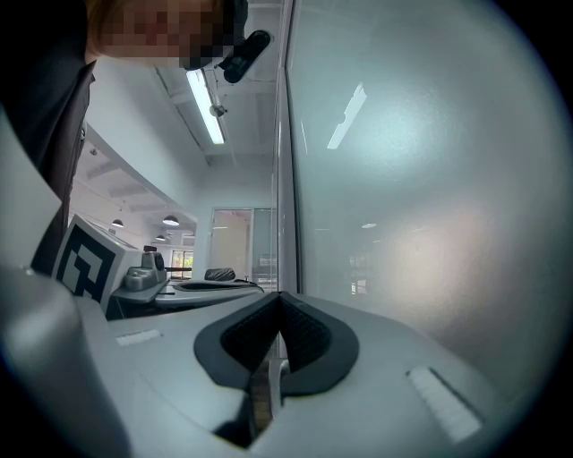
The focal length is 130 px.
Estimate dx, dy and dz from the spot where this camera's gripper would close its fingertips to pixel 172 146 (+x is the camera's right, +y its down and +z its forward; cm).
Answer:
(-221.0, -164.3, 192.8)

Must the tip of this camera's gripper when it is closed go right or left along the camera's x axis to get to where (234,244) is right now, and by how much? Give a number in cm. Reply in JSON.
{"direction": "left", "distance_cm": 126.7}

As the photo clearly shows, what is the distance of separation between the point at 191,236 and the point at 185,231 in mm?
261

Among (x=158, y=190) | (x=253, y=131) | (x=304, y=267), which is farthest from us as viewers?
(x=253, y=131)

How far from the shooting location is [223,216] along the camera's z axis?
3.475 m

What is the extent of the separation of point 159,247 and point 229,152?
367.3cm

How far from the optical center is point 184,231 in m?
3.638

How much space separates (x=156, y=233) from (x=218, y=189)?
2664 mm

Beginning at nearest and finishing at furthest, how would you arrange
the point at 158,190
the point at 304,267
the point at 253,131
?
the point at 304,267 < the point at 158,190 < the point at 253,131

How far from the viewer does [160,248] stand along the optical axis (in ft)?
11.234

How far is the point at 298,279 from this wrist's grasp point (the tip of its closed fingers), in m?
0.170

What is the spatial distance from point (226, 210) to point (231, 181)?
2.908ft

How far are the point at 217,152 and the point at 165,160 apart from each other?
5.603 ft

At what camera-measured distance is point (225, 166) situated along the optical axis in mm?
3703

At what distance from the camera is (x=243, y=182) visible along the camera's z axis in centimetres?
366.9

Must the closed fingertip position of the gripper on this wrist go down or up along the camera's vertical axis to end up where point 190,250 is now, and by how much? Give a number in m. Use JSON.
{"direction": "down", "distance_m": 0.670}

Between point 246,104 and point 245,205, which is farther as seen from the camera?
point 245,205

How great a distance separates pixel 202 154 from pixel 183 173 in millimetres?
1082

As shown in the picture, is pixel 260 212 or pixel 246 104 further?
pixel 260 212

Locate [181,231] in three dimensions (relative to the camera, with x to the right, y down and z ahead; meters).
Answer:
(-3.148, 0.170, 3.627)

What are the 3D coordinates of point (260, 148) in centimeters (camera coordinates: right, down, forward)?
(-63.9, -213.2, 340.8)

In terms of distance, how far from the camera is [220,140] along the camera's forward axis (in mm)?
2041

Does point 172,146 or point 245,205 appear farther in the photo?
point 245,205

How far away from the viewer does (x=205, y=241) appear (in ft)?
10.731

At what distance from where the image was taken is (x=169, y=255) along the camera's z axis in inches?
135.33

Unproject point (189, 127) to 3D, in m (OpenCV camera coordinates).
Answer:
(-2.118, -2.218, 2.300)

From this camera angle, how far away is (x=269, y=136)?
9.935 ft
